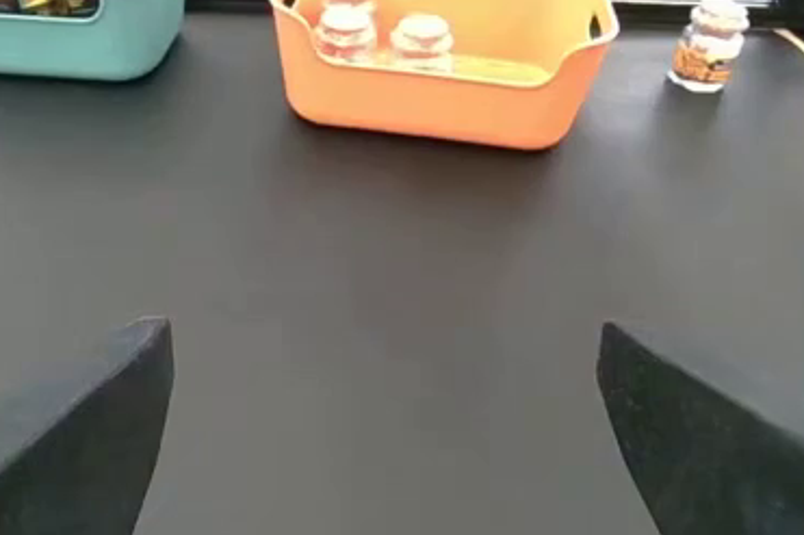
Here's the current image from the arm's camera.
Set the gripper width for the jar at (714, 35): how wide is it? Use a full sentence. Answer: The jar at (714, 35) measures 3.9 centimetres across.
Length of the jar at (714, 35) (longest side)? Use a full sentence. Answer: The estimated length of the jar at (714, 35) is 6.7 centimetres.
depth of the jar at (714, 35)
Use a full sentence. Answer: The camera is separated from the jar at (714, 35) by 49.7 centimetres.
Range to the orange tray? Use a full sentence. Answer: Along the camera's viewing axis, the orange tray is 50.8 centimetres out.
